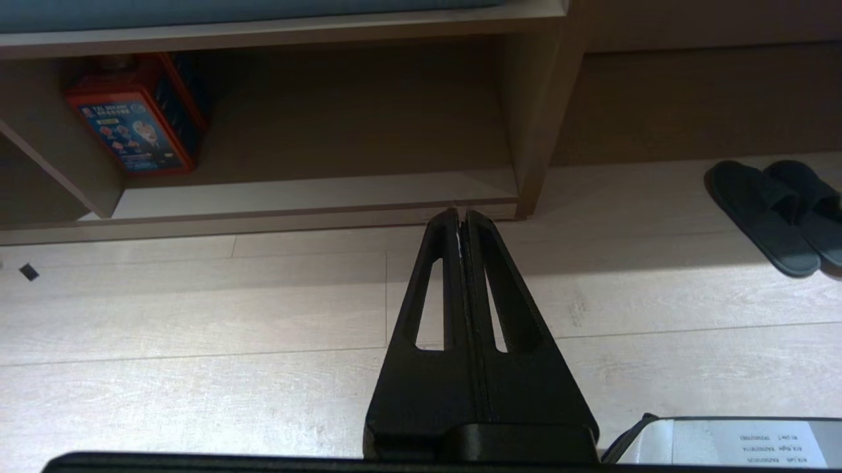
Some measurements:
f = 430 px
the red box located at 127,102 width estimate (cm):
16.2
